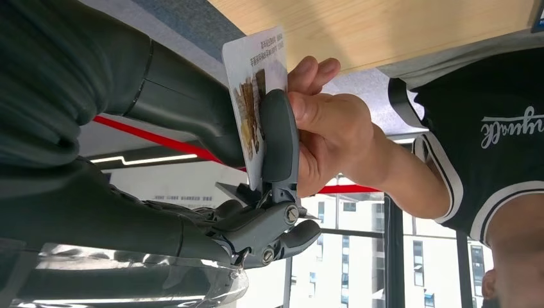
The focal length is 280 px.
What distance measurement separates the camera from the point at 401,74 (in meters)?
0.804

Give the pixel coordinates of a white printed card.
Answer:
(247,83)

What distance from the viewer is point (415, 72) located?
0.768 m
